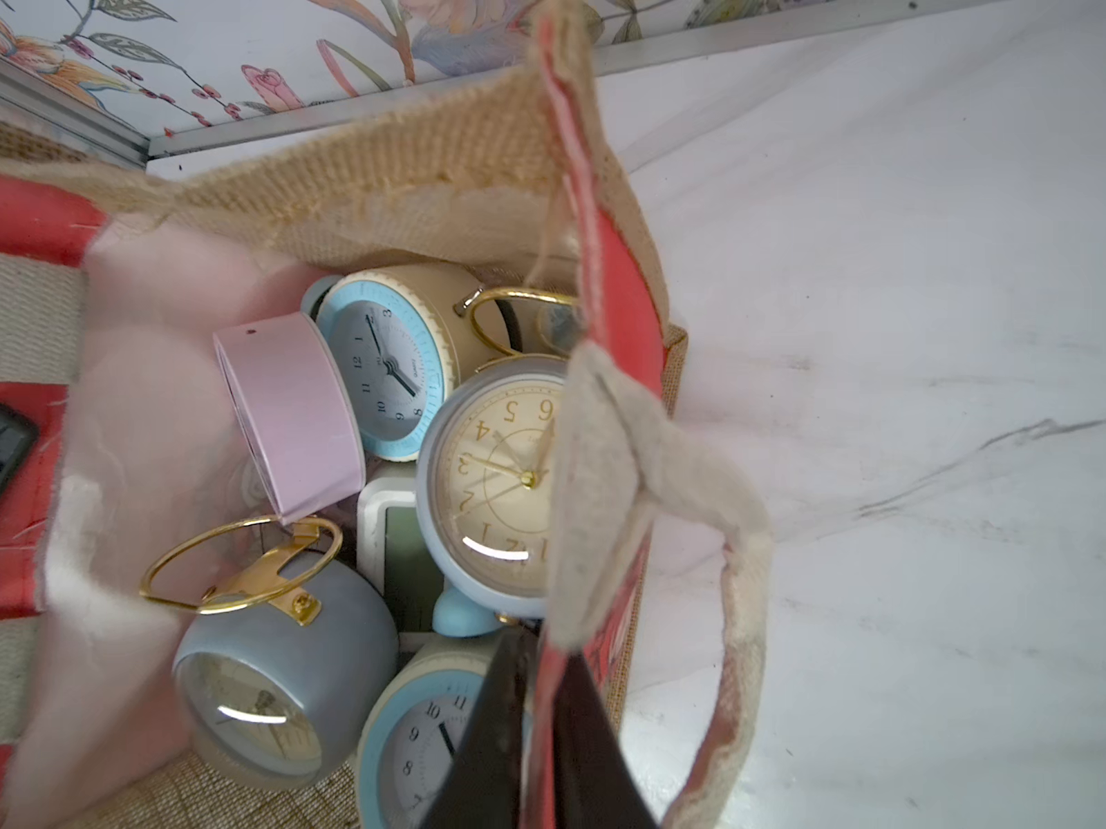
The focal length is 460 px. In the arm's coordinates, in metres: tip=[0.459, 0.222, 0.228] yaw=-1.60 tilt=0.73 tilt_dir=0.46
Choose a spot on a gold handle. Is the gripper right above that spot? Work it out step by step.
Gold handle: at (303, 606)
Going straight down, the gripper lands at: (668, 541)
Gap right in the image ≈ -0.128 m
Gap up in the image ≈ -0.015 m
Image right, in the arm's axes = (cos(yaw), sin(yaw)) = (cos(-1.60), sin(-1.60)) = (-0.029, -1.000)
Image up, in the arm's axes = (-sin(yaw), cos(yaw)) = (1.000, -0.029)
Move = gap right * image right + gap up * image up = -0.128 * (-0.029, -1.000) + (-0.015) * (1.000, -0.029) = (-0.011, 0.128) m
New position = tip + move = (0.459, 0.222) + (-0.011, 0.128) = (0.448, 0.350) m
Length of the move = sqrt((-0.011)^2 + 0.128^2) = 0.128 m
Lined up (within 0.02 m)? 0.128 >= 0.02, so no
